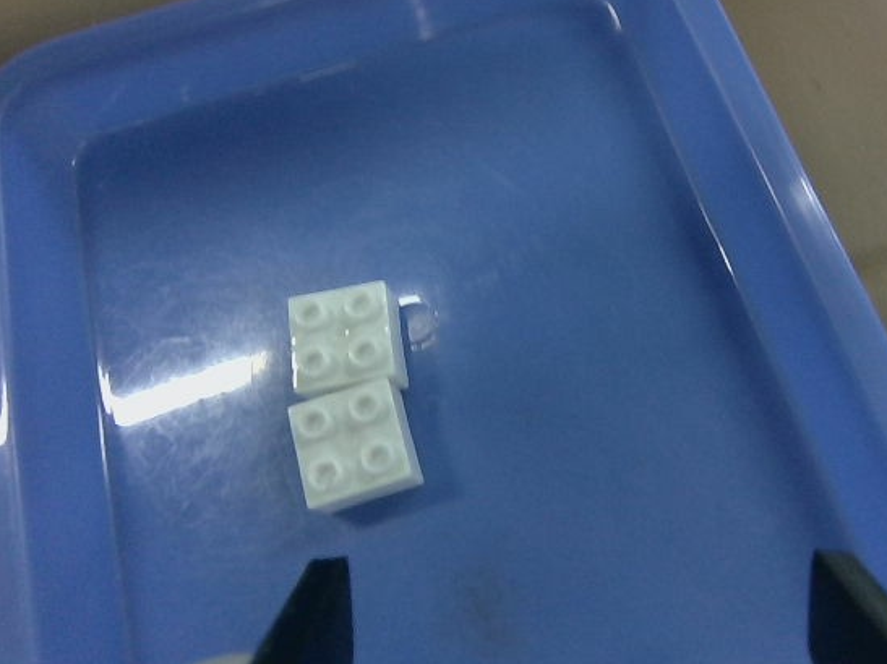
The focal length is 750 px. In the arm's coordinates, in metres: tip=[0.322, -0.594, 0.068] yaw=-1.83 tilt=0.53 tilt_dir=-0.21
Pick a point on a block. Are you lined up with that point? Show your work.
Block: at (352, 442)
Going straight down, the gripper lands at: (570, 590)
Error right in the picture ~ -0.064 m
Error up in the picture ~ 0.042 m
Picture right, in the arm's axes = (cos(yaw), sin(yaw)) = (cos(-1.83), sin(-1.83)) = (-0.256, -0.967)
Picture up, in the arm's axes = (-sin(yaw), cos(yaw)) = (0.967, -0.256)
Move = error right * picture right + error up * picture up = -0.064 * (-0.256, -0.967) + 0.042 * (0.967, -0.256) = (0.057, 0.051) m
Target = tip + move = (0.322, -0.594) + (0.057, 0.051) = (0.379, -0.543) m
Distance to move = sqrt(0.057**2 + 0.051**2) = 0.076 m
Lined up (within 0.02 m)? 0.076 >= 0.02, so no
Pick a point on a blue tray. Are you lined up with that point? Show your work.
Blue tray: at (508, 119)
Going straight down, the gripper lands at: (570, 590)
Error right in the picture ~ -0.016 m
Error up in the picture ~ 0.166 m
Picture right, in the arm's axes = (cos(yaw), sin(yaw)) = (cos(-1.83), sin(-1.83)) = (-0.256, -0.967)
Picture up, in the arm's axes = (-sin(yaw), cos(yaw)) = (0.967, -0.256)
Move = error right * picture right + error up * picture up = -0.016 * (-0.256, -0.967) + 0.166 * (0.967, -0.256) = (0.165, -0.027) m
Target = tip + move = (0.322, -0.594) + (0.165, -0.027) = (0.487, -0.621) m
Distance to move = sqrt(0.165**2 + (-0.027)**2) = 0.167 m
Lined up (within 0.02 m)? 0.167 >= 0.02, so no
